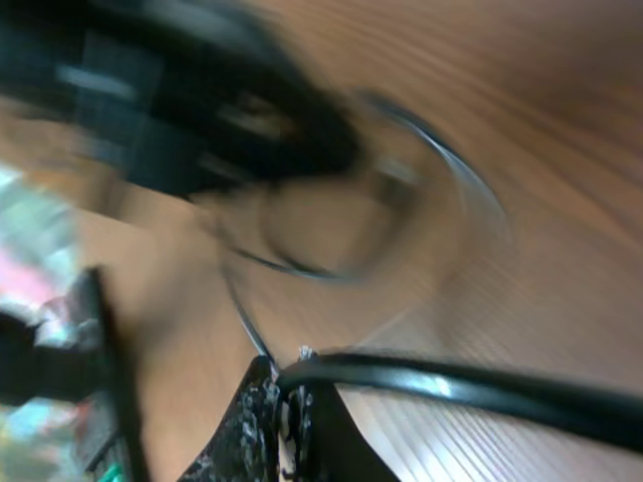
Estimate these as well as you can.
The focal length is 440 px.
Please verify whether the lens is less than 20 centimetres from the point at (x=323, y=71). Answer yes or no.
No.
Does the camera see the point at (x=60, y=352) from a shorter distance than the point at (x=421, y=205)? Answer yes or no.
No.
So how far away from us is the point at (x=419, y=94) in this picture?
33.9 centimetres.
